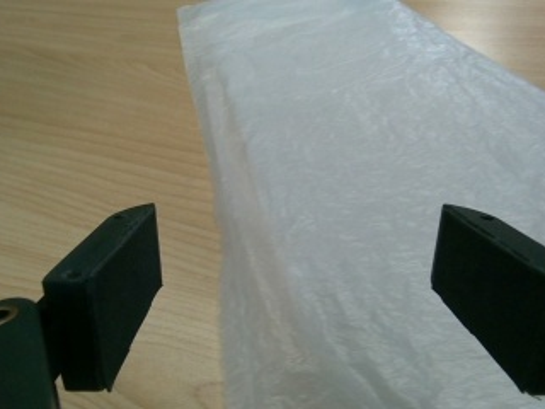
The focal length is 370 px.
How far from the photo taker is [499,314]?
7.6 cm

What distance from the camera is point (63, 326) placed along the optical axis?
64 millimetres

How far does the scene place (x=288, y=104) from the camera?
27.1 centimetres

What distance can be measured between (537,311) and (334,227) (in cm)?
12.3

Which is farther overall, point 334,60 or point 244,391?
point 334,60

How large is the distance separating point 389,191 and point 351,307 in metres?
0.075

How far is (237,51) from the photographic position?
338 mm

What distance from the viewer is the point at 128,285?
77mm

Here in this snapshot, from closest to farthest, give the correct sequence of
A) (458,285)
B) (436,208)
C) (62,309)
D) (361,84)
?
1. (62,309)
2. (458,285)
3. (436,208)
4. (361,84)

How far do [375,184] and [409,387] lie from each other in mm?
107

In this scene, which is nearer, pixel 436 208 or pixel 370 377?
pixel 370 377

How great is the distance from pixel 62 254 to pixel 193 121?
126 millimetres

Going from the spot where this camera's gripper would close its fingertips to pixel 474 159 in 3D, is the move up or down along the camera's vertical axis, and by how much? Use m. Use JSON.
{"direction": "up", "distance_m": 0.033}

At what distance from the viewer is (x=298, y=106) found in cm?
26.8

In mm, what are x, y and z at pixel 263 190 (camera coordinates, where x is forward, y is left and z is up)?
(211, 5, 8)

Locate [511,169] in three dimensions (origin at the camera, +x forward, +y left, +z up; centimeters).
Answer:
(21.3, -13.6, 2.0)

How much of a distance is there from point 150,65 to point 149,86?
0.037 meters

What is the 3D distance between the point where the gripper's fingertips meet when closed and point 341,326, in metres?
0.064

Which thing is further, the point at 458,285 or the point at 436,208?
the point at 436,208

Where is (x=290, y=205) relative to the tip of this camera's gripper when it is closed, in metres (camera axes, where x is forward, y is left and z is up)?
(0.089, -0.004, 0.006)

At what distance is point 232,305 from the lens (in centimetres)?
16.2

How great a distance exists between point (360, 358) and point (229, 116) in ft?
0.604

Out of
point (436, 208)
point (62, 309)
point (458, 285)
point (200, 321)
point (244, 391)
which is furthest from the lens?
point (436, 208)

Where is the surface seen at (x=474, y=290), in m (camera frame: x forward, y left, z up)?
(0.084, -0.045, -0.019)

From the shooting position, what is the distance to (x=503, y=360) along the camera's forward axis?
0.075 m

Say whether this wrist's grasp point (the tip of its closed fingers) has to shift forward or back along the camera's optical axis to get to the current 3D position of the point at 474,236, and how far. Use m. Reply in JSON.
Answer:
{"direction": "back", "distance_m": 0.029}

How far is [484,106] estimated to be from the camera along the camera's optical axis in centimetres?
25.7
